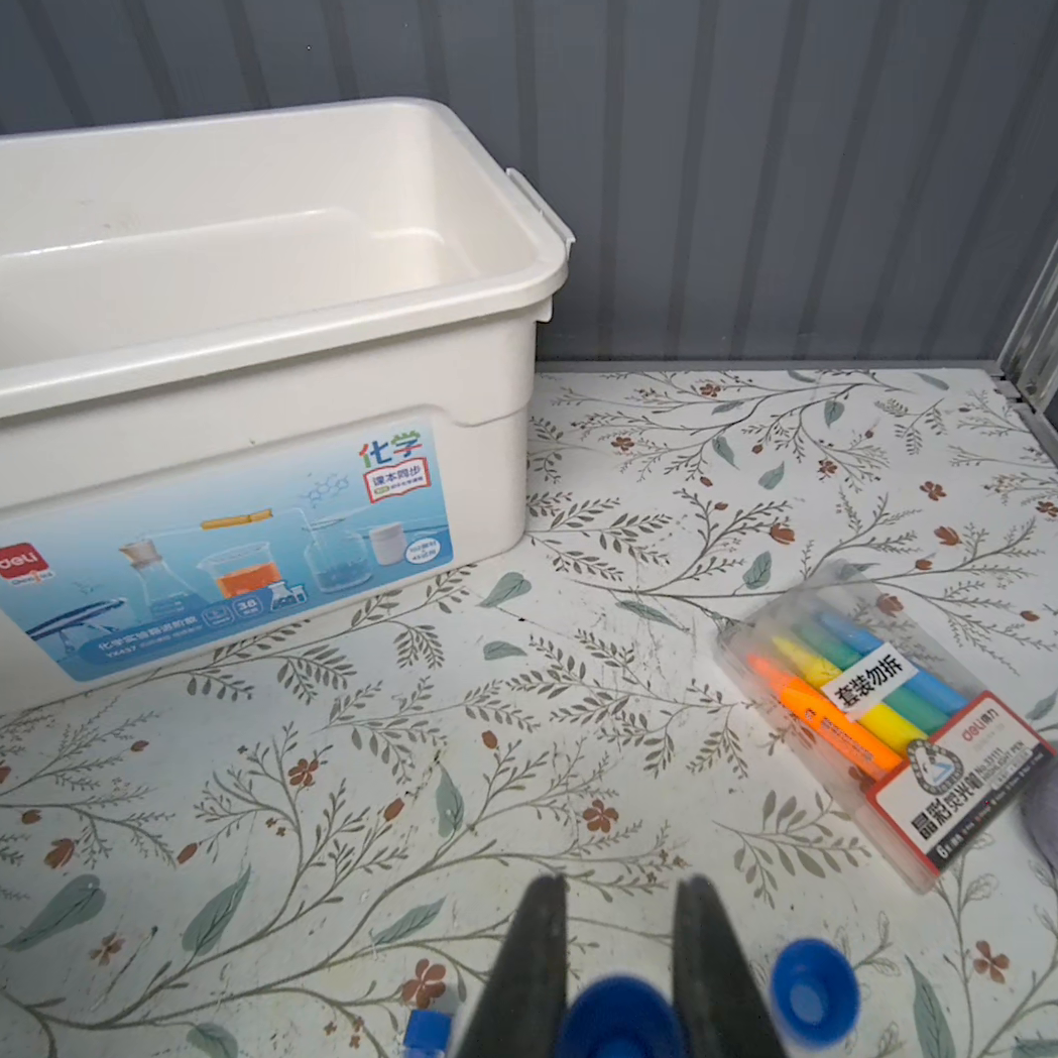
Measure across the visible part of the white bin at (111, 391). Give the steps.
Actual span ≈ 26.5 cm
Edge pixels: (106, 129), (158, 662)
Apparent span = √((158 - 106)² + (662 - 129)²) = 536 px
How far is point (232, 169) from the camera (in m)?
0.388
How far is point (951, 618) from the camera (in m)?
0.388
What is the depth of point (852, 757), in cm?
31.7
